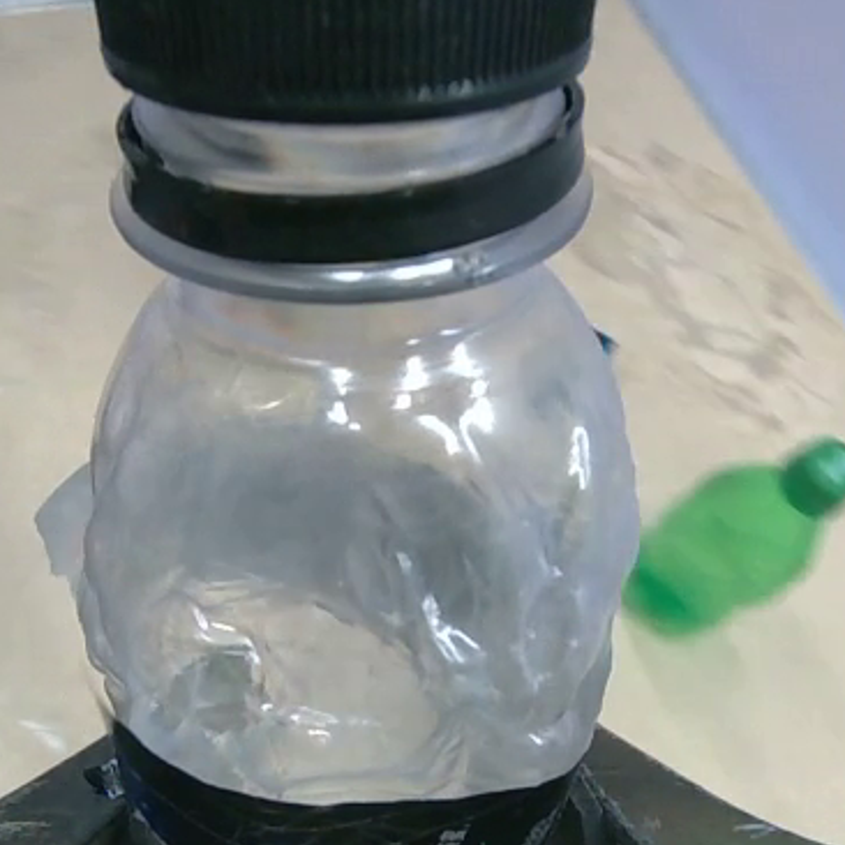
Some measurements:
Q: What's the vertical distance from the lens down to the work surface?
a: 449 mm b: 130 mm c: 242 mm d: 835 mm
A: a
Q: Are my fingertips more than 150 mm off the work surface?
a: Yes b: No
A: a
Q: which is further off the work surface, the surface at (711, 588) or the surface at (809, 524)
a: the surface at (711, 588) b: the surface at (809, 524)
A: b
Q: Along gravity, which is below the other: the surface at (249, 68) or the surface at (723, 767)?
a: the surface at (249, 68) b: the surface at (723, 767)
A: b
